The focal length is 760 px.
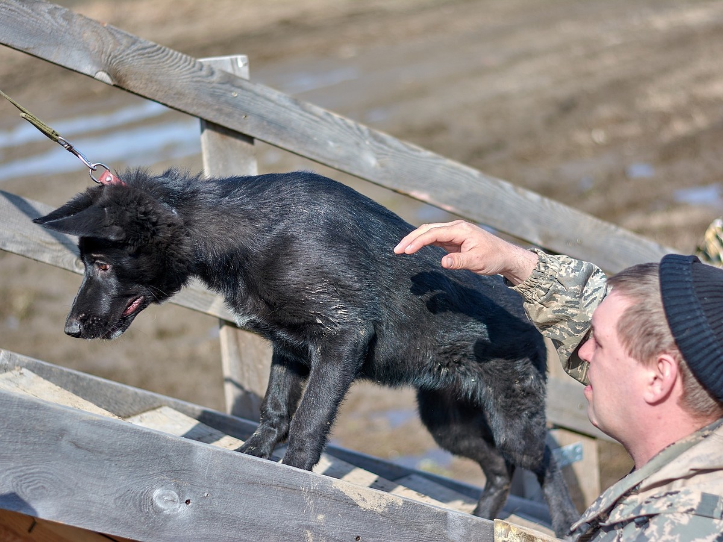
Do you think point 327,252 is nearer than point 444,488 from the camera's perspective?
Yes

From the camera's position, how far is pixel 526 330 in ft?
11.2

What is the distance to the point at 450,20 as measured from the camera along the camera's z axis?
19328 millimetres

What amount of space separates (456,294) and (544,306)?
73cm

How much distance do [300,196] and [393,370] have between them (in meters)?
0.84

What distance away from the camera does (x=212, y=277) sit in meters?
3.12

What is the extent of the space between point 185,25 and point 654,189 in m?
14.1

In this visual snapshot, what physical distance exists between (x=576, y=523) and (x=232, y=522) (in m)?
0.95

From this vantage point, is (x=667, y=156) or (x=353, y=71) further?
(x=353, y=71)

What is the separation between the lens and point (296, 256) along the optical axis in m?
2.89

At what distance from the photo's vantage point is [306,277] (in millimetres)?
2881

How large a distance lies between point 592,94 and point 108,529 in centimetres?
1268

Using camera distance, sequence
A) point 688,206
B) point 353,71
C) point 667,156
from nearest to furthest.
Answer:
point 688,206 → point 667,156 → point 353,71

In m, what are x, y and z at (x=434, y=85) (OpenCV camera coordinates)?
(1.37, -3.46, 14.20)

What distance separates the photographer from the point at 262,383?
3926mm

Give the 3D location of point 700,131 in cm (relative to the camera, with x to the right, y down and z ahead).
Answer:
(507, -209, 1138)

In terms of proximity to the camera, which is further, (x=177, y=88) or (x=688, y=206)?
(x=688, y=206)

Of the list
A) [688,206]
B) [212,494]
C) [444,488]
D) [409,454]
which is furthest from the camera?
[688,206]

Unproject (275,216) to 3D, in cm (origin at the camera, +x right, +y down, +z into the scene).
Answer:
(-34, -21, 300)

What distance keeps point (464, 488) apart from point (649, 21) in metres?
16.5

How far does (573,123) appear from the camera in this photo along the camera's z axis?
1196cm

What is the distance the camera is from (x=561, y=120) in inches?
479

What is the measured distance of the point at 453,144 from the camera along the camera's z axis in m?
11.4
